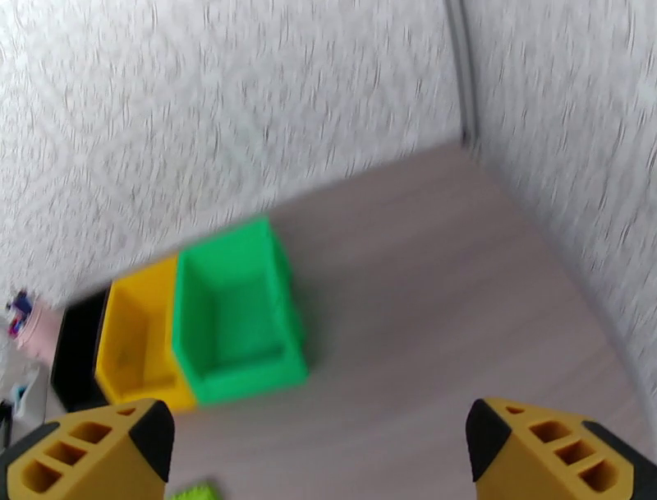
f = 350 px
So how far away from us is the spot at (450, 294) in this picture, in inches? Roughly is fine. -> 13
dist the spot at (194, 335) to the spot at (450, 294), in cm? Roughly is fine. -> 27
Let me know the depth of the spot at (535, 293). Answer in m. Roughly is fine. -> 0.30
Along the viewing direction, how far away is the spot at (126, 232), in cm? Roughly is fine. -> 53
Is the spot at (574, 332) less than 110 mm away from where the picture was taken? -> no
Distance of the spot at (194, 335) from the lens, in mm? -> 338
